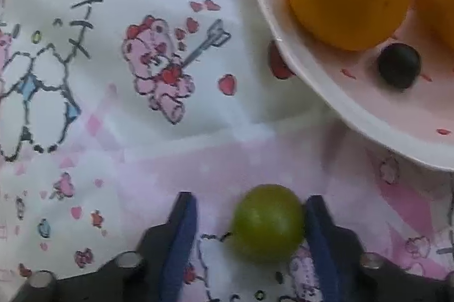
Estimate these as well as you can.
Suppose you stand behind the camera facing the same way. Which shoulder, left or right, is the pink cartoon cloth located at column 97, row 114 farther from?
right
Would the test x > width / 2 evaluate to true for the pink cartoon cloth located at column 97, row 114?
no
